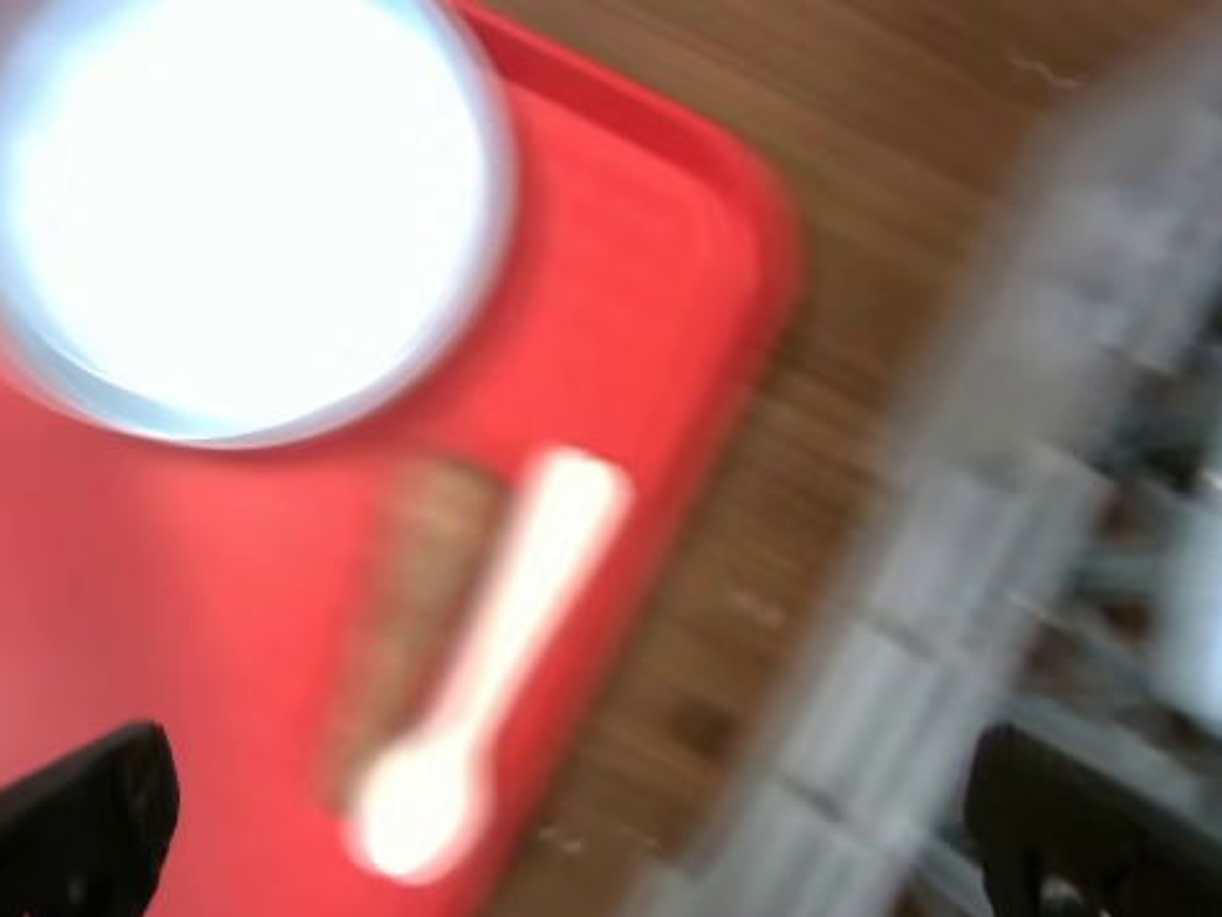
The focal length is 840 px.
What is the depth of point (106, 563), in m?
0.294
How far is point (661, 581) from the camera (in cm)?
29.4
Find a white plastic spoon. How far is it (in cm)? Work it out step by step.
Location: (417, 820)
Endpoints: (385, 874), (607, 462)
Span in the image = √((607 − 385)² + (874 − 462)²) = 468 px
Actual span ≈ 15.8 cm
Depth = focal length × actual span ÷ span in the image = 840 × 15.8 ÷ 468 = 28.4 cm
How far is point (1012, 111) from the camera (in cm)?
31.0
